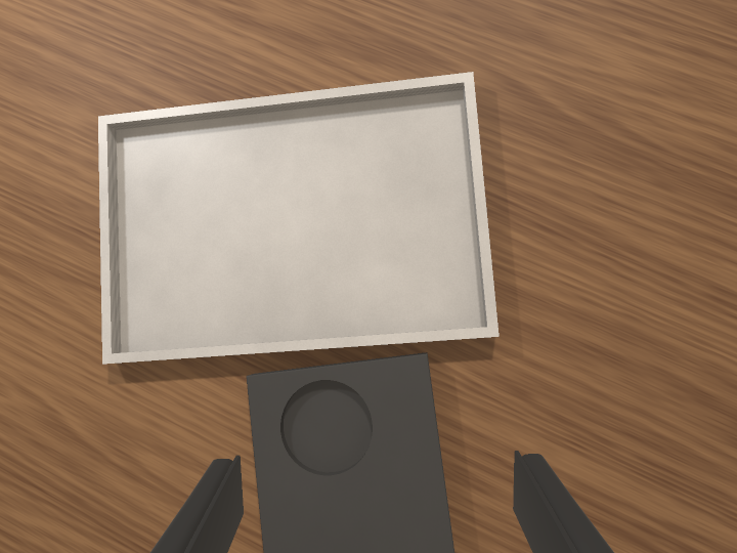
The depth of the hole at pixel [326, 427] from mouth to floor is 0.5 cm.
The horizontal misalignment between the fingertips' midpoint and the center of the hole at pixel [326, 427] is 3.9 cm.
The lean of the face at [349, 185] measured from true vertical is 90 deg.
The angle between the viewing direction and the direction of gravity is 8 deg.
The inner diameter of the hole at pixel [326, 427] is 4.7 cm.
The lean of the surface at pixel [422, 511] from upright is 90 deg.
